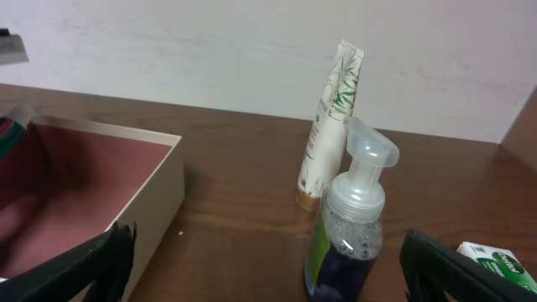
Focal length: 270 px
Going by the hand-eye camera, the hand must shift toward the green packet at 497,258 down.
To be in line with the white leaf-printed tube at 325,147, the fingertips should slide 2.6 inches right.
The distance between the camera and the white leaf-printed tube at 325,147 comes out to 12.1 inches.
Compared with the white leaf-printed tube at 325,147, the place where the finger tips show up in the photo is lower.
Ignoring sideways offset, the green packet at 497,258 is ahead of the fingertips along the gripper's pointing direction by 5.5 inches.
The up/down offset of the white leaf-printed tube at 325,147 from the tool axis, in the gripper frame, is 2.1 inches down.
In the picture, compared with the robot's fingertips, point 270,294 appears lower.
